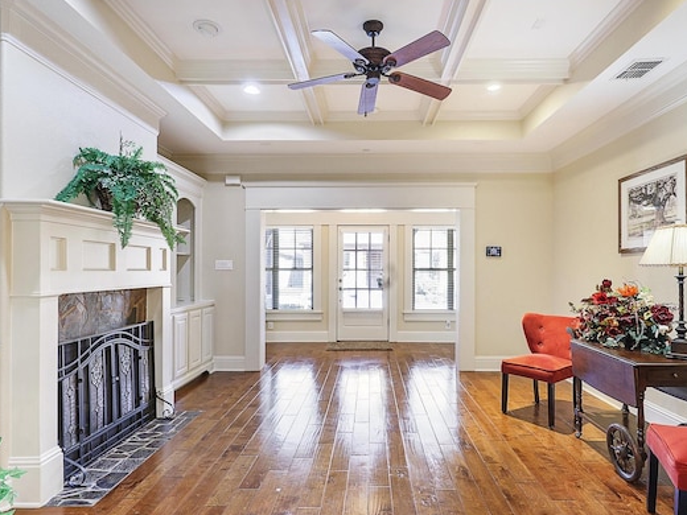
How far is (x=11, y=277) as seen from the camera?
91.7 inches

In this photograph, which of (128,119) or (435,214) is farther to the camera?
(435,214)

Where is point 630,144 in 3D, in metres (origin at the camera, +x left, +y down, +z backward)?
(-2.49, -0.98, -3.65)

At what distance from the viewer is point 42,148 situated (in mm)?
2552

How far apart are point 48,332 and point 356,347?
4.83 metres

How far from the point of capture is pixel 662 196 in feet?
10.5

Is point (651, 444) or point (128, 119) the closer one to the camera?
point (651, 444)

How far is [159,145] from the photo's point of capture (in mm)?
5007

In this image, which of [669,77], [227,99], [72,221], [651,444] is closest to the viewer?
[651,444]

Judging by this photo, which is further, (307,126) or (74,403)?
(307,126)

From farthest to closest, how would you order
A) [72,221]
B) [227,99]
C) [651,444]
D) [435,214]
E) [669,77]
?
[435,214] > [227,99] > [669,77] > [72,221] > [651,444]

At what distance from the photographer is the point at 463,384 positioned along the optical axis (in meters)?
4.65

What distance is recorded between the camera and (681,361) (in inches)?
93.4

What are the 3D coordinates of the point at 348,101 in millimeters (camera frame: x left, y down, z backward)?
(-53, -1521, -4257)

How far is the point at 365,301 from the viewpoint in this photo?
7.45 m

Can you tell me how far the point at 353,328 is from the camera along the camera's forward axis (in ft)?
24.3

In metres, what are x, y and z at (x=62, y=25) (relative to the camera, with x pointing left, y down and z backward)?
(1.57, -1.30, -2.56)

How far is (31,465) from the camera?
7.67 ft

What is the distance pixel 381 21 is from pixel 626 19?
1540mm

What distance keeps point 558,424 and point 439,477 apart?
1.40 m

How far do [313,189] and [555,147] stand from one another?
2859 millimetres

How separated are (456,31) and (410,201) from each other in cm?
263

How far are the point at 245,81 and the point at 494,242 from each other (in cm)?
342
